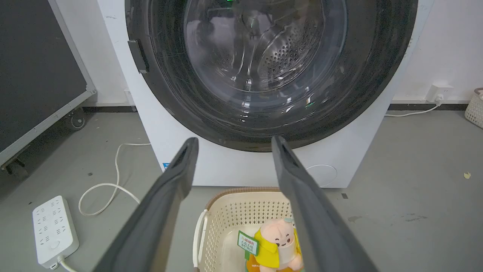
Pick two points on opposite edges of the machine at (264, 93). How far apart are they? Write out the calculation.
True size ~ 59.1 cm
Opposite edges: (131, 93), (394, 93)
Size in the image = 394 - 131 = 263 px
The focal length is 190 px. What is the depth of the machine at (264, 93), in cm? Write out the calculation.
Distance = focal length * true size / size in the image = 190 * 59.1 / 263 = 42.7 cm
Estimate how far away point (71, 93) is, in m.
0.905
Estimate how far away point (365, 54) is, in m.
0.321
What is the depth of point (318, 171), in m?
0.554
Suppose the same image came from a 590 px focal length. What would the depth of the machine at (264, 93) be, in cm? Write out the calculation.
Distance = focal length * true size / size in the image = 590 * 59.1 / 263 = 132.6 cm
